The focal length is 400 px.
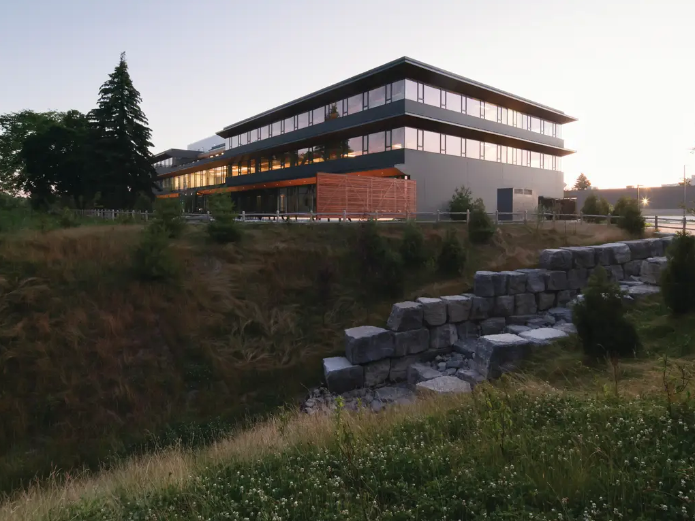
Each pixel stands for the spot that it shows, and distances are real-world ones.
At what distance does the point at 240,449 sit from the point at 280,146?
36892 mm

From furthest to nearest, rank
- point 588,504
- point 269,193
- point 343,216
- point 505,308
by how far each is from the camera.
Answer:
point 269,193, point 343,216, point 505,308, point 588,504

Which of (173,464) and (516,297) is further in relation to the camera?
(516,297)

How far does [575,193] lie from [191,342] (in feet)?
229

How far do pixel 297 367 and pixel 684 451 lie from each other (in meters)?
9.96

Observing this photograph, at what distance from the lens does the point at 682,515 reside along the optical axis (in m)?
3.32

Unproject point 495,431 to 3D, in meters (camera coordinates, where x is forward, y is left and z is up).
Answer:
(4.96, -1.81, -2.09)

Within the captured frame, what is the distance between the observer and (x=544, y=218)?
23.4 metres

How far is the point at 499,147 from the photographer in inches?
1490

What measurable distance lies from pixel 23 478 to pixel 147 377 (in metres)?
3.25

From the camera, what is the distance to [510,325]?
1400cm

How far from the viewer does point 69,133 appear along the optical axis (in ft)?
113

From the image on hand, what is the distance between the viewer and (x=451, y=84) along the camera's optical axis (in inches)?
1291

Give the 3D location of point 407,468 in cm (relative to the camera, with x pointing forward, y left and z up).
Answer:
(444, -66, -229)

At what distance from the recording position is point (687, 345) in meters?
8.42

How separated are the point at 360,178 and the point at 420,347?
14974 mm

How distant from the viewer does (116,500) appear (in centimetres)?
447

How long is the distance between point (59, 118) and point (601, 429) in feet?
164

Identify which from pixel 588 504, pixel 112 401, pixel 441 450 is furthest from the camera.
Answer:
pixel 112 401

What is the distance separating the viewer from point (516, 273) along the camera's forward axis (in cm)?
1501

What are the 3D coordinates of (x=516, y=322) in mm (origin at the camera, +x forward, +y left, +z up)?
(14543, -6072, -2220)

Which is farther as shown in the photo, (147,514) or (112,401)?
(112,401)

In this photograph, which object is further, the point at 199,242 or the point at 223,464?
the point at 199,242
